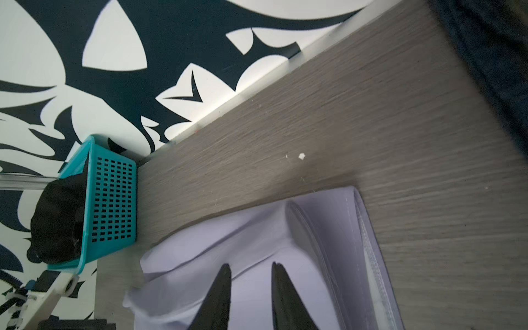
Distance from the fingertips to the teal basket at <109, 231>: 0.428 m.
